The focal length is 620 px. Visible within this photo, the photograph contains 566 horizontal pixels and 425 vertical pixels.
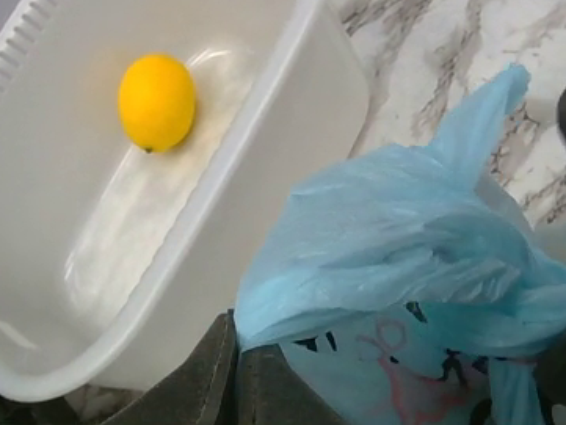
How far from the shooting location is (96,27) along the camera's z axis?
20.70 inches

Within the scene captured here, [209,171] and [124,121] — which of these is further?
[124,121]

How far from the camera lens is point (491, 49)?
447mm

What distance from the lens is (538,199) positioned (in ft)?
1.265

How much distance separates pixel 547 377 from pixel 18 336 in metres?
0.372

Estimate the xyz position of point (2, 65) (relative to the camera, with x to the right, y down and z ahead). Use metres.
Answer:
(-0.222, -0.116, 0.487)

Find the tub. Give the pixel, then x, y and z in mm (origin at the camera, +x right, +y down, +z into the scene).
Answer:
[14,247], at (-228, 29, 515)

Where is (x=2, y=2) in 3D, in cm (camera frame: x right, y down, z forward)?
(-25.5, -19.0, 56.1)

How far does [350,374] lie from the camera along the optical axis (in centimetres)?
14.2

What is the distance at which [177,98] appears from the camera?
52.5 centimetres

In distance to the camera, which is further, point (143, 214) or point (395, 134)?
point (143, 214)

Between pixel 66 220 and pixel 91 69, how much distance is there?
0.442 feet

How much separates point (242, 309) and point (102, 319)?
1.367 feet

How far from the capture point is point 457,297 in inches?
5.63

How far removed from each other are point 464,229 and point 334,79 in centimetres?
27.5

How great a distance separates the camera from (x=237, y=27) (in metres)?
0.538

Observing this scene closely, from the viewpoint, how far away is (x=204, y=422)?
0.082 m

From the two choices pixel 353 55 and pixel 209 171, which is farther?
pixel 353 55
